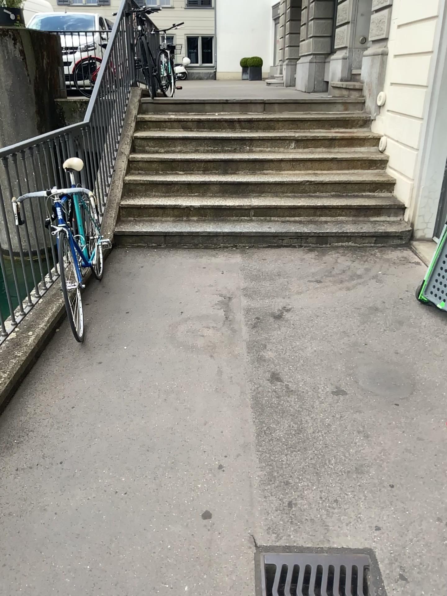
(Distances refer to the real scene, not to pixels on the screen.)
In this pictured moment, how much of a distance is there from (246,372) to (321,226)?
8.33 feet

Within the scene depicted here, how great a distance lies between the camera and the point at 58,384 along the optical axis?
8.66 ft

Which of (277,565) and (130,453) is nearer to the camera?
(277,565)

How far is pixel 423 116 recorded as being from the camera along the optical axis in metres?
4.38

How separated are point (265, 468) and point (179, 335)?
124 centimetres

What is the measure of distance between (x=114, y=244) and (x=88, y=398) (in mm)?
2502

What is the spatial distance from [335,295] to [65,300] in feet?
6.28

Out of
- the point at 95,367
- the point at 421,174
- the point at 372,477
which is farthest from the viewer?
the point at 421,174

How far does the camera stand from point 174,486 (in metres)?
2.01

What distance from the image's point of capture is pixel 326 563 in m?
1.75

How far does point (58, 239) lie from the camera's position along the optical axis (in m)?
3.08

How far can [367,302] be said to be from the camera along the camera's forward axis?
3.54 meters

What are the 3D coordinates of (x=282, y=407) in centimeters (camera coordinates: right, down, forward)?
(30, 58, 248)

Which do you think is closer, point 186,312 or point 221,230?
point 186,312

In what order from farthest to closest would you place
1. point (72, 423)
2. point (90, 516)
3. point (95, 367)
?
point (95, 367) > point (72, 423) > point (90, 516)

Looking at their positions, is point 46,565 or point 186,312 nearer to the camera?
point 46,565

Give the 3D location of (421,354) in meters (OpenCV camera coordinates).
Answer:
(1.17, 0.37, 2.91)

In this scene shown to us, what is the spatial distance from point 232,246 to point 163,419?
2.53 m

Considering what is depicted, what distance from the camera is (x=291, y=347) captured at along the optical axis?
301cm

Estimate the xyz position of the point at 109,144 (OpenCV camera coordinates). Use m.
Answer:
(-1.06, -1.38, 4.66)

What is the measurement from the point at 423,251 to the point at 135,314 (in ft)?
8.57

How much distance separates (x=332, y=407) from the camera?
2.47 metres

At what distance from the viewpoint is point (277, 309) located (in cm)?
347
